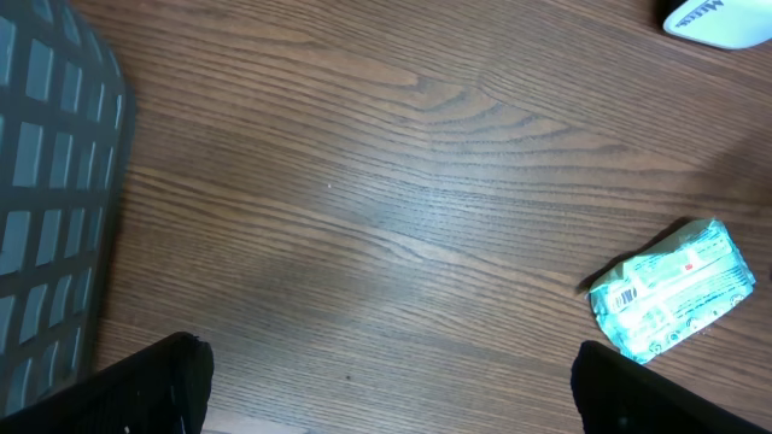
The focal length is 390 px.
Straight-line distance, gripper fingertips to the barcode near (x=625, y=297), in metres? 0.302 meters.
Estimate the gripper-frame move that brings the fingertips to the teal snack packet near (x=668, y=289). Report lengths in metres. Right: 0.231 meters; down: 0.121 meters; forward: 0.191 meters.
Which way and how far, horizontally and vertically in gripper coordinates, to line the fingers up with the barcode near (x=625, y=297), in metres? Right: 0.196 meters; down: 0.127 meters.
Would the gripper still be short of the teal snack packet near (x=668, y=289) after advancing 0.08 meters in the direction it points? Yes.
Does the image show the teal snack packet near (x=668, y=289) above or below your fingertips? Above.
